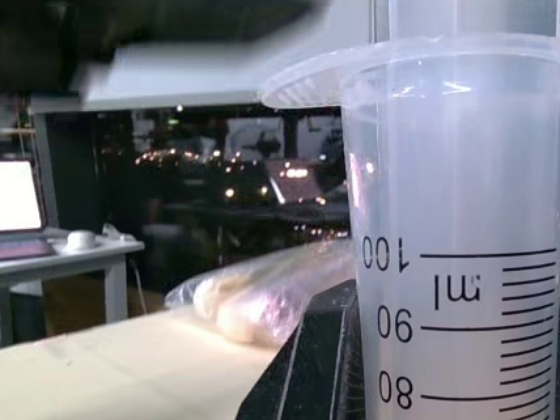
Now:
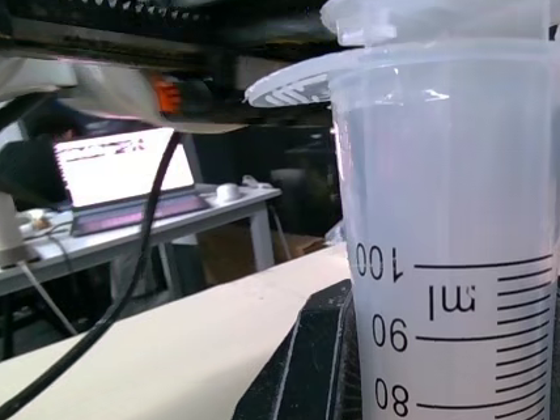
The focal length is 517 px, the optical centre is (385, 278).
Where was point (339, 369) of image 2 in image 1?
on the gripper
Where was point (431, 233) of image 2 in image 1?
moved
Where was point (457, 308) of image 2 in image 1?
moved
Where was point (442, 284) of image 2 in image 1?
moved
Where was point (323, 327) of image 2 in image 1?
on the gripper
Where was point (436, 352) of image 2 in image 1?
moved
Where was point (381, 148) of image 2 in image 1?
moved
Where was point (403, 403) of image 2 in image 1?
moved
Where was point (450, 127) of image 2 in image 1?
moved
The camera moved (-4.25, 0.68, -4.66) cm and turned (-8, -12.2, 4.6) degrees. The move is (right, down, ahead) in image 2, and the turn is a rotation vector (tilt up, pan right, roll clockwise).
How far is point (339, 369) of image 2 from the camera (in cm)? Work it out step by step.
Same point in image 1: it moves with the camera, so can't triangulate
Depth by eye: about 6.8 cm
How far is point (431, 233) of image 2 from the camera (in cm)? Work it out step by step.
Same point in image 1: it moved, so can't triangulate
Depth by eye: about 6.9 cm
